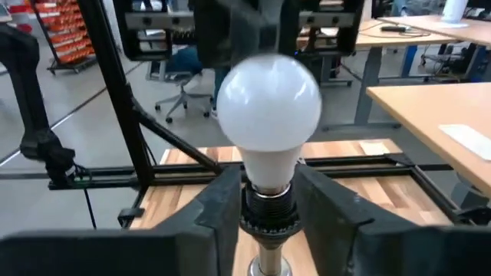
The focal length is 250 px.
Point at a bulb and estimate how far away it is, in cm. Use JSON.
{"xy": [268, 100], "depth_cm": 11.3}
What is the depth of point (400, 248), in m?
0.05
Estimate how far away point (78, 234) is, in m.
0.03
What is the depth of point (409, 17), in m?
2.47
